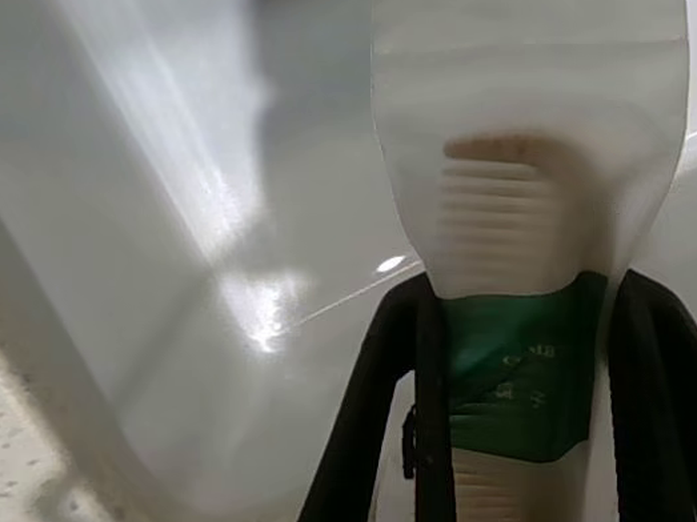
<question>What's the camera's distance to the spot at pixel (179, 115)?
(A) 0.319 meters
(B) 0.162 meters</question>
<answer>(A)</answer>
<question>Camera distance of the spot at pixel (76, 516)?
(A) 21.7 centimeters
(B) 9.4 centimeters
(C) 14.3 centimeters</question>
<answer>(A)</answer>
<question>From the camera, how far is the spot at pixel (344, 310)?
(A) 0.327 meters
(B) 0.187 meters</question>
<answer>(A)</answer>
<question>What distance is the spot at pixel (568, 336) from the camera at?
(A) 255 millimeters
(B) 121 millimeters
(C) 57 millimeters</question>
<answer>(B)</answer>
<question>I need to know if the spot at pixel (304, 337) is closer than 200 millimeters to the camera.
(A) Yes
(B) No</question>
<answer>(B)</answer>
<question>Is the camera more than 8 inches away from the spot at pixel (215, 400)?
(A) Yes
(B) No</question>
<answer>(A)</answer>
